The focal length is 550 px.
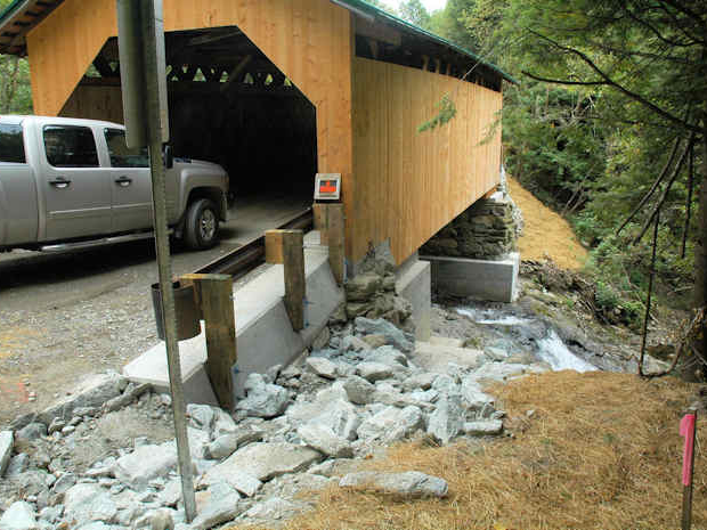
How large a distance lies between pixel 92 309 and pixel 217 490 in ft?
11.3

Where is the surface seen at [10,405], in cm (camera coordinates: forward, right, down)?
(382, -234, 96)

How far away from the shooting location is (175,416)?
2909mm

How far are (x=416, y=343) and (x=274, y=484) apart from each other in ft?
17.6

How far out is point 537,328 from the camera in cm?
1426

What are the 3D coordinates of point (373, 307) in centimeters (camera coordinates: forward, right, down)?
(734, 27, 56)

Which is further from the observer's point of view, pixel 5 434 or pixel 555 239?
pixel 555 239

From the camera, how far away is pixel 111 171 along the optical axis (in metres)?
7.04

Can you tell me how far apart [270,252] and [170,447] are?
238 cm

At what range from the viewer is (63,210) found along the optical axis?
256 inches

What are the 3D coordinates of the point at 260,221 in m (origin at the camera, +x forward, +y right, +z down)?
(10.34, -1.73, -0.81)

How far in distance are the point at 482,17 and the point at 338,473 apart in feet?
88.6

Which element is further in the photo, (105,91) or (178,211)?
(105,91)

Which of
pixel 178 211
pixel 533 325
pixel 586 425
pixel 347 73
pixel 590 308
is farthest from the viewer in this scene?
pixel 590 308

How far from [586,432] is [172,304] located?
2778 mm

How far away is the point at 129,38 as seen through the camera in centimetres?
260

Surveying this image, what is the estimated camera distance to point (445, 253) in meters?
17.2

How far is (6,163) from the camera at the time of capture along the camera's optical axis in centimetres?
605

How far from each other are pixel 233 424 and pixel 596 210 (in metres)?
4.50

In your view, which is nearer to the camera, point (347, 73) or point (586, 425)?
point (586, 425)

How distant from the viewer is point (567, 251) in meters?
22.0

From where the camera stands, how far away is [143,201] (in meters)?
7.42

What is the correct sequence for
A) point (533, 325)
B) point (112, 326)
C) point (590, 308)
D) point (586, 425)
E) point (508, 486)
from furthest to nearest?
point (590, 308)
point (533, 325)
point (112, 326)
point (586, 425)
point (508, 486)
